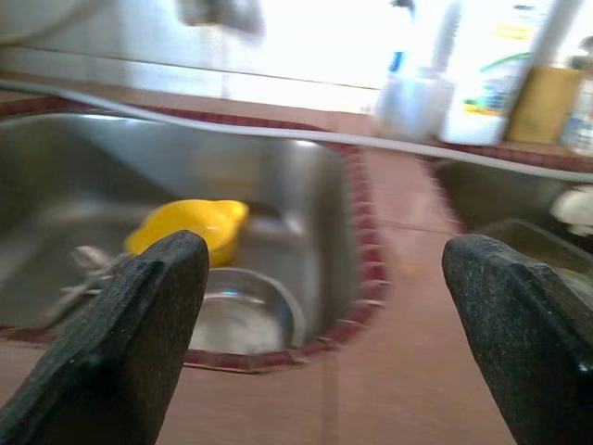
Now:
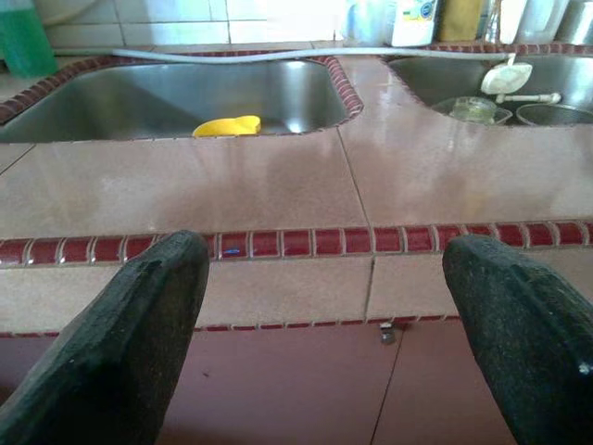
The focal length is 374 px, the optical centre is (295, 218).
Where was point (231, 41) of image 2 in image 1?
[226, 96]
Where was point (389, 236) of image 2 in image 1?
out of view
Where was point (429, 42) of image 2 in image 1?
[493, 142]
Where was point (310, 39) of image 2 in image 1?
[332, 109]
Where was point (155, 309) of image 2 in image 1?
on the gripper
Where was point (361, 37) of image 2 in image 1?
[402, 126]
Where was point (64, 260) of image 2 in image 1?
out of view
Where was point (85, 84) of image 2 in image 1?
[13, 131]
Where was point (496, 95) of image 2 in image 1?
[573, 224]
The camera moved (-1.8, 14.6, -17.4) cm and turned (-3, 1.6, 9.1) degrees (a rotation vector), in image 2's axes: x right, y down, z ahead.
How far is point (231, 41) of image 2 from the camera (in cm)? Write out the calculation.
Same point in image 1: (226, 96)
Lens distortion: small
Corrected for the turn = (226, 96) rotated by (3, -1.6, -9.1) degrees = (193, 87)
Disparity in y = 87 - 41 = 46 px
Pixels from centre = 87 - 218 = -131 px
Depth = (focal length * move down - pixels from centre * move ahead) / disparity = (374 * 14.6 - (-131) * (-17.4)) / 46 = (5460.4 - 2279.4) / 46 = 3181 / 46 = 69.2 cm
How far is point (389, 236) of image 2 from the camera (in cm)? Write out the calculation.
Same point in image 1: out of view, so can't triangulate
Depth: about 23.7 cm
